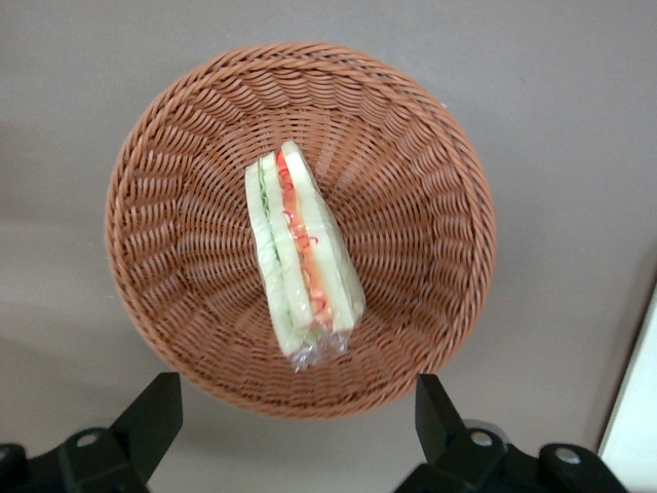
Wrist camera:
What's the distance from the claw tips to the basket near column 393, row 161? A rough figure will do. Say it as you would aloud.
Two hundred seven millimetres
